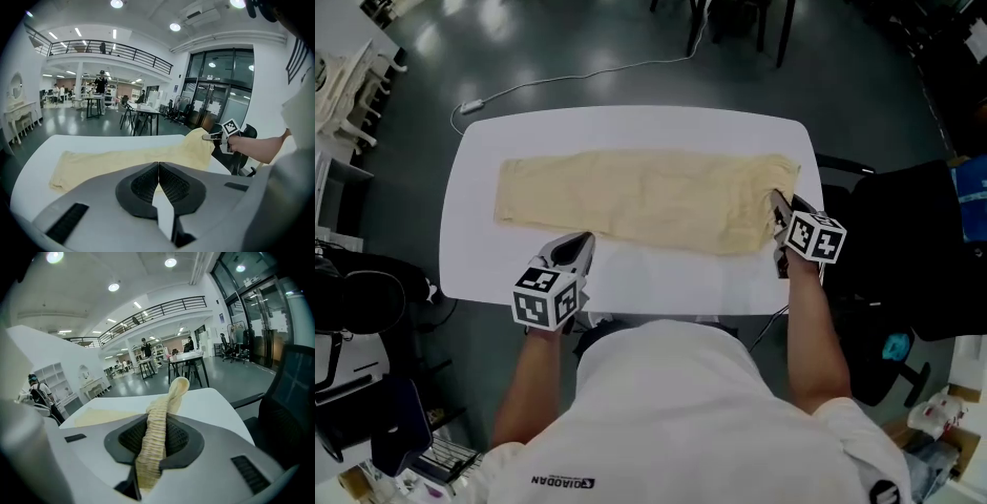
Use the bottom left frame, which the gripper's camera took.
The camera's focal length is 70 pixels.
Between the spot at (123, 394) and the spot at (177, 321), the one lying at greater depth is the spot at (177, 321).
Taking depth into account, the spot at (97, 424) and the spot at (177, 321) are 503 cm apart.
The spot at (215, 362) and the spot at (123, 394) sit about 405 cm from each other.
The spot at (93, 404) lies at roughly 58 cm from the camera.
